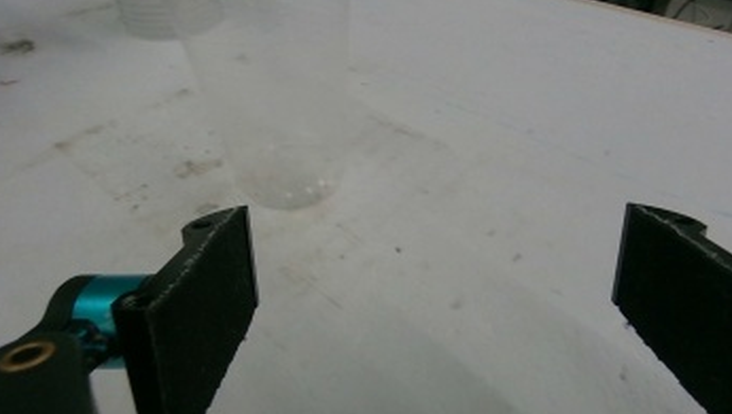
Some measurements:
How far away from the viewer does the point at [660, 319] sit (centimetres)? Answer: 8.6 centimetres
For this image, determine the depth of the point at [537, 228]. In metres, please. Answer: 0.182 metres
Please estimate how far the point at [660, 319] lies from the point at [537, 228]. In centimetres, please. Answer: 9.8 centimetres
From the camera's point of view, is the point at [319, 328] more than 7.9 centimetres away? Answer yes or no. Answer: yes
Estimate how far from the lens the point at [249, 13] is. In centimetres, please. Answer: 13.6 centimetres
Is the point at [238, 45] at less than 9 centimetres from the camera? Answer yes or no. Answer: no
